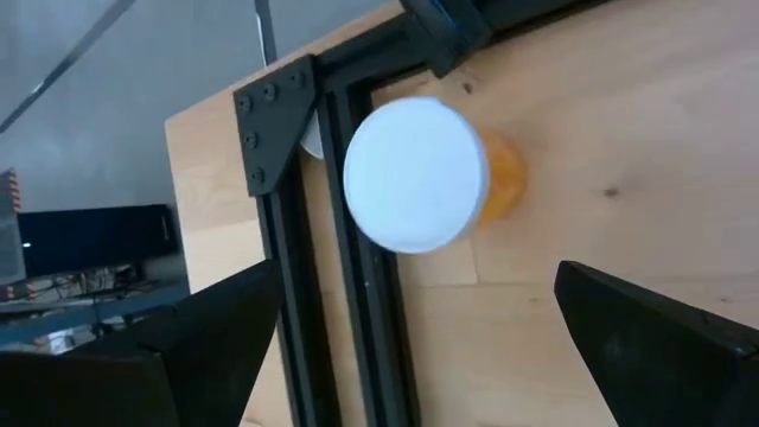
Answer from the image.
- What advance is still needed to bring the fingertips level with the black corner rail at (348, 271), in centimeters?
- 7.1 centimeters
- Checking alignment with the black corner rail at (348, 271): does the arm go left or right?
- Left
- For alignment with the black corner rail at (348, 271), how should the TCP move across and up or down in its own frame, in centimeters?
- Left: 2.7 centimeters and down: 3.4 centimeters
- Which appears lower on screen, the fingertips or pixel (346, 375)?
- Pixel (346, 375)
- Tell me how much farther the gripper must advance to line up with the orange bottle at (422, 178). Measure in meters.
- 0.011 meters
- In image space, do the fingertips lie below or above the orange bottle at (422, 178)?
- Below
